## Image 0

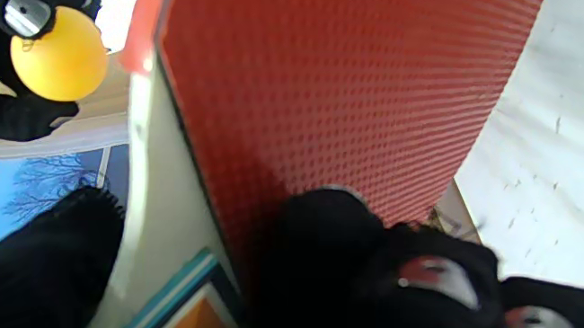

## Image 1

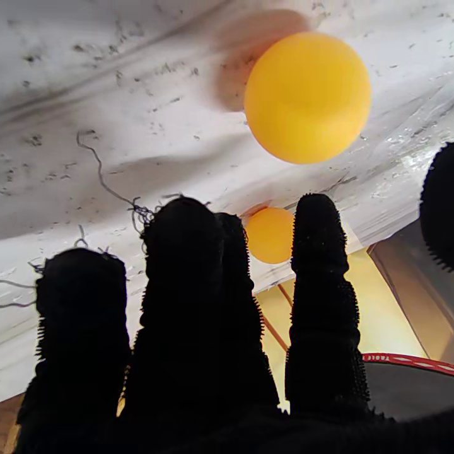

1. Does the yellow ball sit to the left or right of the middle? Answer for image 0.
left
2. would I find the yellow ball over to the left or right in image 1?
right
